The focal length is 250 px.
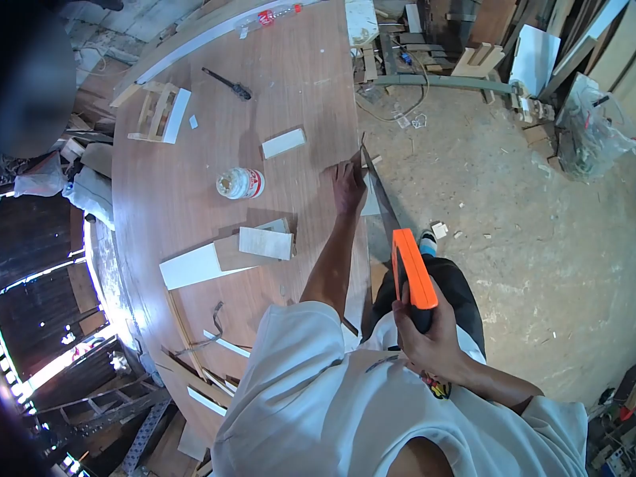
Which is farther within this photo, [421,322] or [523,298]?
[523,298]

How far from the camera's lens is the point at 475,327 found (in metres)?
0.503

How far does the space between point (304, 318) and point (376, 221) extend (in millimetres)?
1094

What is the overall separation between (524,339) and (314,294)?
1.849m

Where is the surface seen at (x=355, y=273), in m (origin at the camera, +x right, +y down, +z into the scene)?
(0.099, 0.091, 0.633)

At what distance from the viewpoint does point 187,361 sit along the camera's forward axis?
0.878 meters

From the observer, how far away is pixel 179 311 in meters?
0.851

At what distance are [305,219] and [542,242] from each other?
1.505 meters

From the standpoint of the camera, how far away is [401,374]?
0.822 feet

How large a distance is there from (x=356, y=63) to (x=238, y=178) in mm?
1184

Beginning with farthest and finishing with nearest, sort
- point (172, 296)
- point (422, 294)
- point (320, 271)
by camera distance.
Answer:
point (172, 296) > point (320, 271) > point (422, 294)

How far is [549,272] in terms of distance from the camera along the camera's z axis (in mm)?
1091

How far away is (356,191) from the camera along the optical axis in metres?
0.540

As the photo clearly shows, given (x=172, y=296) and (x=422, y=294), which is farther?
(x=172, y=296)

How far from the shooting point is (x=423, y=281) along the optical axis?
0.233 meters

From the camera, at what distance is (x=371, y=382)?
0.247 meters

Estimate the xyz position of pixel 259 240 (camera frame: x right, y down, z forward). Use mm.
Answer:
(-153, 4, 628)

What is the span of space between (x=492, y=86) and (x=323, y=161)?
1224 mm

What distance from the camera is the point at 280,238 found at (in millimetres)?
612

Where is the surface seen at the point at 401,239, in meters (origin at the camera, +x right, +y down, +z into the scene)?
(0.101, 0.001, 0.286)

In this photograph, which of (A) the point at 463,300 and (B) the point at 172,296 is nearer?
(A) the point at 463,300

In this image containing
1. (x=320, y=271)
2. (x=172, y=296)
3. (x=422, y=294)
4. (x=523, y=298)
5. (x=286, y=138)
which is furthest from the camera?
(x=523, y=298)

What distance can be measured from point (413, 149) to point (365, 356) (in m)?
1.209
